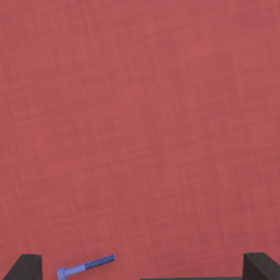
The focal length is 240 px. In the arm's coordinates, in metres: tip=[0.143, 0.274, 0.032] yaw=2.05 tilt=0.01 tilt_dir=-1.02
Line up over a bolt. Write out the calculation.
Bolt: at (83, 267)
Where the gripper would land: (133, 228)
Error right in the image ≈ -0.023 m
Error up in the image ≈ -0.015 m
Image right, in the arm's axes = (cos(yaw), sin(yaw)) = (cos(2.05), sin(2.05)) = (-0.461, 0.887)
Image up, in the arm's axes = (-sin(yaw), cos(yaw)) = (-0.887, -0.461)
Move = error right × image right + error up × image up = -0.023 × (-0.461, 0.887) + (-0.015) × (-0.887, -0.461) = (0.024, -0.013) m
Goal = tip + move = (0.143, 0.274) + (0.024, -0.013) = (0.167, 0.261) m
Distance to move = √(0.024² + (-0.013)²) = 0.027 m
Lined up before moving (within 0.02 m)? 0.027 ≥ 0.02, so no
